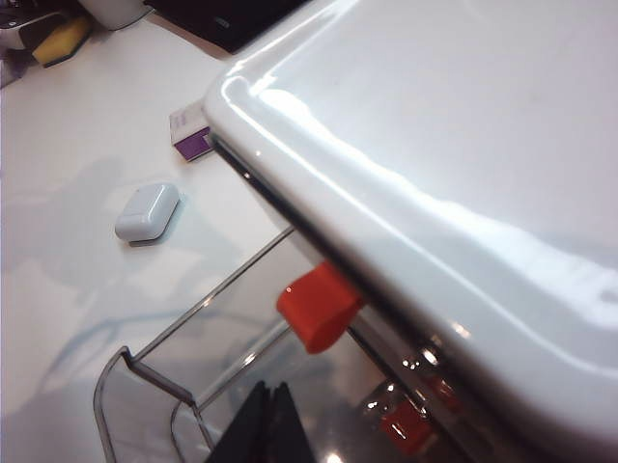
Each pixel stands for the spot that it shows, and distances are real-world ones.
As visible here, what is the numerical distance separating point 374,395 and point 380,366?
0.01 metres

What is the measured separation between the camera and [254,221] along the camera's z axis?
32.8cm

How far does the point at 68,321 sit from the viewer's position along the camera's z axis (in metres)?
0.34

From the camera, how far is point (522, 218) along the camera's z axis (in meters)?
0.06

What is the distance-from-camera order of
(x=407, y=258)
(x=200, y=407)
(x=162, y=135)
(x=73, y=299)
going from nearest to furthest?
(x=407, y=258) → (x=200, y=407) → (x=73, y=299) → (x=162, y=135)

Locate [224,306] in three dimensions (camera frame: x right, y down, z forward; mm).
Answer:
(-59, 50, 287)

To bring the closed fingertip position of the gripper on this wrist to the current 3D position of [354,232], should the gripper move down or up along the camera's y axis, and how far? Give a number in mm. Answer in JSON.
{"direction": "up", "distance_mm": 37}

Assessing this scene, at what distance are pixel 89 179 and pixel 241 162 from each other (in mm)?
427

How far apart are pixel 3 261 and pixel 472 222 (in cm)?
48.9

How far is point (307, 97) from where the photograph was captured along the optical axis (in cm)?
10.3

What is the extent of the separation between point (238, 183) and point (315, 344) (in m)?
0.28

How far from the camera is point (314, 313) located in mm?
98

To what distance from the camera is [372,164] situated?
8.0 centimetres

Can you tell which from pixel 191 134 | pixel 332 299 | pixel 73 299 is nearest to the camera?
pixel 332 299

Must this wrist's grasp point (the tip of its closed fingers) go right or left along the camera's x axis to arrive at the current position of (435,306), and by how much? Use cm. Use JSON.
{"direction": "right", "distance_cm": 2.5}

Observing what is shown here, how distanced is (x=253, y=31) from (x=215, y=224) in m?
0.30

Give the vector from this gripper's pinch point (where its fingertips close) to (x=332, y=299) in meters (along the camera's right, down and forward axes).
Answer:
(0.013, -0.022, 0.003)

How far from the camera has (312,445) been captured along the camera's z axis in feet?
0.69

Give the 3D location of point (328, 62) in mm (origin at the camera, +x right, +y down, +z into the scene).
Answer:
(4, -42, 109)

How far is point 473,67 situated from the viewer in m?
0.09

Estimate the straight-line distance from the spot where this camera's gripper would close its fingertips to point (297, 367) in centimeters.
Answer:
14.9

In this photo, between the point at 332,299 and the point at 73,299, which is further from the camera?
the point at 73,299

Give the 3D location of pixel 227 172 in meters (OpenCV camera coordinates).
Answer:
(-0.076, -0.050, 0.381)

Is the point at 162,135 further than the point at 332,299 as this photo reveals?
Yes

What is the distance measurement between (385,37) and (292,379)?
0.18 metres

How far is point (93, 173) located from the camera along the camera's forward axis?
1.556ft
